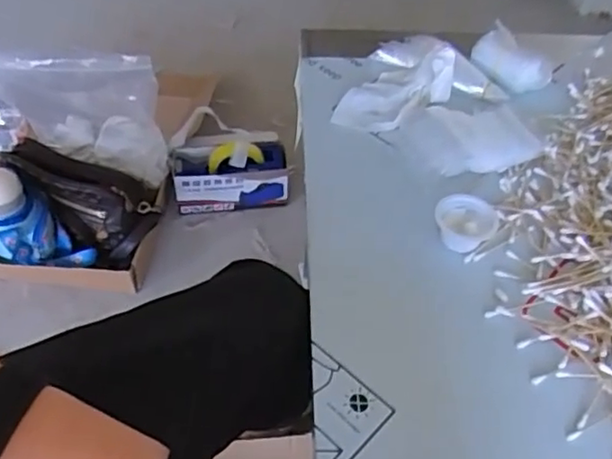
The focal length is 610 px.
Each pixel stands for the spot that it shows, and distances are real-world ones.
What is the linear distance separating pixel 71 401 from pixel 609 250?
441 millimetres

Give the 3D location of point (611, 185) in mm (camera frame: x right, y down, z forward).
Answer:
(291, -42, 583)

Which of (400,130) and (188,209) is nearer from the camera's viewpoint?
(400,130)

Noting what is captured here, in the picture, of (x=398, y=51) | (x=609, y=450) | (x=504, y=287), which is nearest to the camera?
(x=609, y=450)

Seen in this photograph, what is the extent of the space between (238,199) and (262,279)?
665 mm

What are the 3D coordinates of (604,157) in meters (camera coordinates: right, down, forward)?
(0.296, -0.071, 0.608)

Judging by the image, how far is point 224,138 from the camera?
1.20 meters

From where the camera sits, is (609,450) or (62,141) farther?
(62,141)

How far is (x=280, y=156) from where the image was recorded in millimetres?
1137

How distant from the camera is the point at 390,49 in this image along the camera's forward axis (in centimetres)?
70.3

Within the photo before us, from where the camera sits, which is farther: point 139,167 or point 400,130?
point 139,167

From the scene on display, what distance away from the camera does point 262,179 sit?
113.0 centimetres

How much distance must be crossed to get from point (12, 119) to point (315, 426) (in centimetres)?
89.4

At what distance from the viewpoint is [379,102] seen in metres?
0.66

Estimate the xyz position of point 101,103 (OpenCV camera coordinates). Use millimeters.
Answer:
(-347, -213, 1040)

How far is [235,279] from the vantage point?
505mm

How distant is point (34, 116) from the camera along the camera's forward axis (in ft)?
3.55

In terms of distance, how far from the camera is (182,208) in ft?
3.78

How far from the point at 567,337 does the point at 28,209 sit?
817 millimetres

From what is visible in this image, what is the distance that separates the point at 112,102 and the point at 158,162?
130 mm

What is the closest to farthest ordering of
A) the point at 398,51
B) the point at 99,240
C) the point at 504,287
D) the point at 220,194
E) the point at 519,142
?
the point at 504,287, the point at 519,142, the point at 398,51, the point at 99,240, the point at 220,194

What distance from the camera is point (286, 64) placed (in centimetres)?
149.0

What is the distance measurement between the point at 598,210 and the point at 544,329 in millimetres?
146
